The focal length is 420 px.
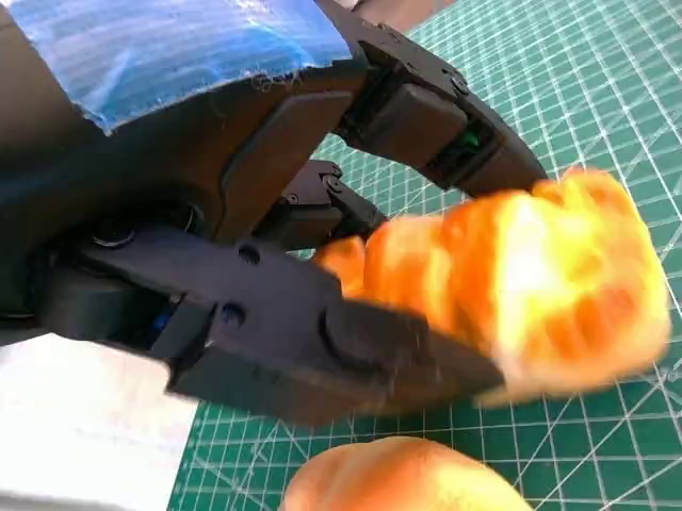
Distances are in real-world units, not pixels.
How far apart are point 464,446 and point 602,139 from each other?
0.404ft

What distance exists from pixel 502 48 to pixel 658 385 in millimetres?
193

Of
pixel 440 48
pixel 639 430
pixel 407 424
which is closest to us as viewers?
pixel 639 430

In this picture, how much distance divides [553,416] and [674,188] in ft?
0.269

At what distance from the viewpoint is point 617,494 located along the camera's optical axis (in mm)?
99

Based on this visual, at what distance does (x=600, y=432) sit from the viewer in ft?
0.352

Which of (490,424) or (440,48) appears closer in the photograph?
(490,424)

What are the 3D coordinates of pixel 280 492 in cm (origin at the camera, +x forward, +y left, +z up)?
(15.6, 2.2, -8.8)

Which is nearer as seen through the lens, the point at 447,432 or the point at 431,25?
the point at 447,432

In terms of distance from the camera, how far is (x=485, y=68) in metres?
0.227

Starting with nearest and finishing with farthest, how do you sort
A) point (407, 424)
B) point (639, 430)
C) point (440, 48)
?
point (639, 430), point (407, 424), point (440, 48)

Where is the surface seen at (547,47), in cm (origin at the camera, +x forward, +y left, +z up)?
(20.7, -10.4, 10.6)

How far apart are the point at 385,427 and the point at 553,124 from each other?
0.465 feet

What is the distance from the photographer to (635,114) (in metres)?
0.154

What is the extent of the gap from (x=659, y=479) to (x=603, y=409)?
0.059ft

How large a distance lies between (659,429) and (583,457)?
0.061 feet

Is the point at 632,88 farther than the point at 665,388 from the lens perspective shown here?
Yes

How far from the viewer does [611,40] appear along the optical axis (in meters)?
0.183

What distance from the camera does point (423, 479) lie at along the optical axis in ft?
0.286

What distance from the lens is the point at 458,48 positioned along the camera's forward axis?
0.256 m

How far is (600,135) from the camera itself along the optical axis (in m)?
0.159

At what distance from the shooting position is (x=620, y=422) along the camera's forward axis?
0.106 metres

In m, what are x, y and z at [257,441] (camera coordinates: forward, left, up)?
(0.177, 0.035, -0.078)
